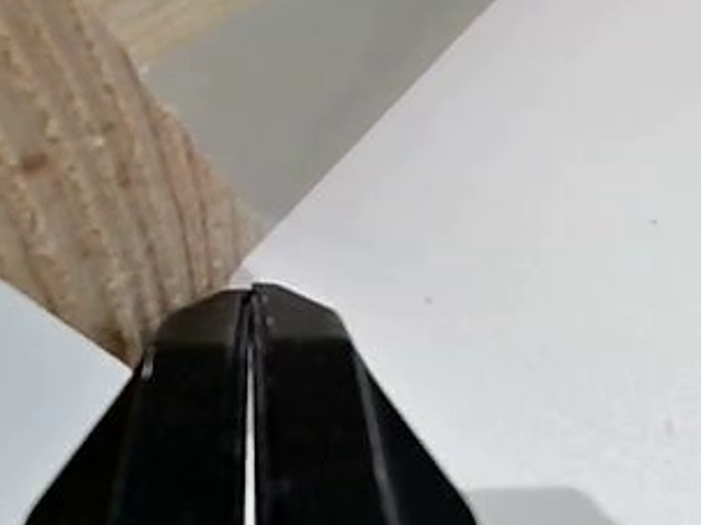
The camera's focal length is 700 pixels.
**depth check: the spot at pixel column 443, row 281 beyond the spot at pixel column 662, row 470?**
yep

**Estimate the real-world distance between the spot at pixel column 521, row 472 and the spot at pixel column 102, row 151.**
3.6 in

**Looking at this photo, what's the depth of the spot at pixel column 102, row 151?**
3.2 in

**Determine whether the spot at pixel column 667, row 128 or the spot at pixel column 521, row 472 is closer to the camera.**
the spot at pixel column 521, row 472

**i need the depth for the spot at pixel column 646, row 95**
6.1 in

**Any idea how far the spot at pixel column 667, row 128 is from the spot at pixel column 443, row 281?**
2.1 in

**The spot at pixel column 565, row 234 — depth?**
5.7 in

